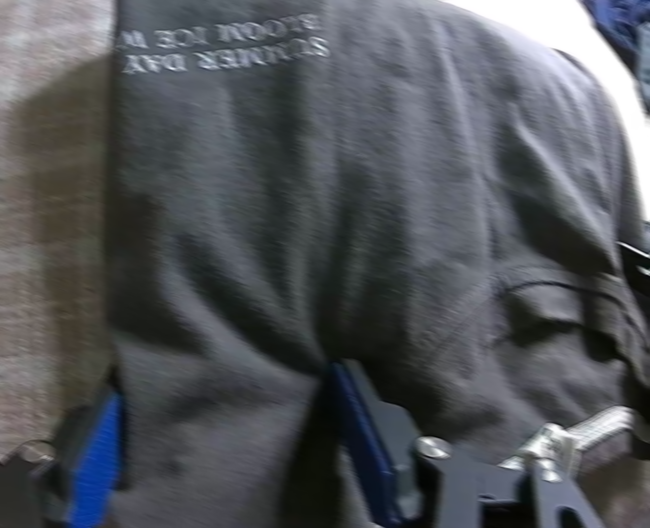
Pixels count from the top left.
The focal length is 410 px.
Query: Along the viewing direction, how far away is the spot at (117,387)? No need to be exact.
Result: 9 centimeters
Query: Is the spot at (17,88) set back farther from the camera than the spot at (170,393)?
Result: Yep
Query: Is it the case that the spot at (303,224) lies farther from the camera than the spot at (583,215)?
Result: Nope
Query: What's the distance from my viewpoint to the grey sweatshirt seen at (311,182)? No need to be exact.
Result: 11 centimeters
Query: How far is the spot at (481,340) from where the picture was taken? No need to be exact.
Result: 12 centimeters
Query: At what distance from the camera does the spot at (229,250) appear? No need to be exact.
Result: 10 centimeters
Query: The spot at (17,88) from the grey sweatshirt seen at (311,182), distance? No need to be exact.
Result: 12 centimeters
